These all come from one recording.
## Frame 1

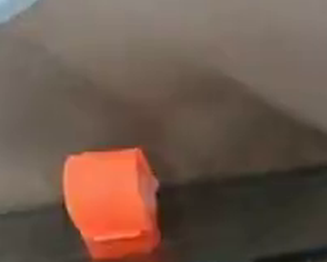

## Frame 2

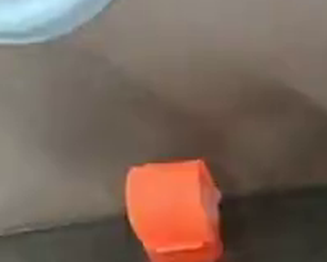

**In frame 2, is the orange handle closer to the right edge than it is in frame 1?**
yes

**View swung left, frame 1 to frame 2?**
yes

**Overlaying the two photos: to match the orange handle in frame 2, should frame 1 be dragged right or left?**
right

